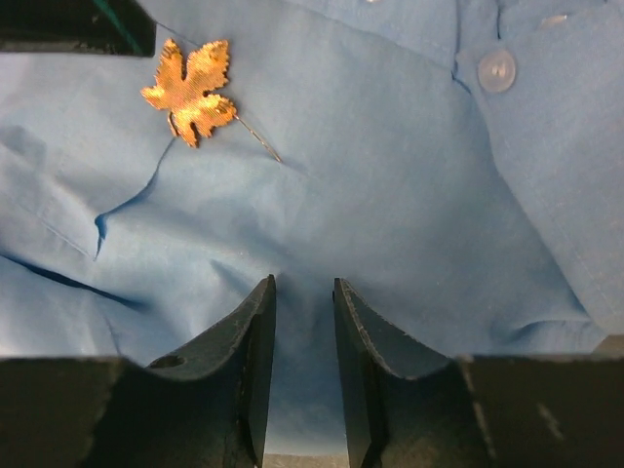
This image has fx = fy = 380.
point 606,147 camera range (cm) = 10.1
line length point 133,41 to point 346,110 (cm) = 7.6
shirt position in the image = 390,194
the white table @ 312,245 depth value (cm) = Not in this picture.
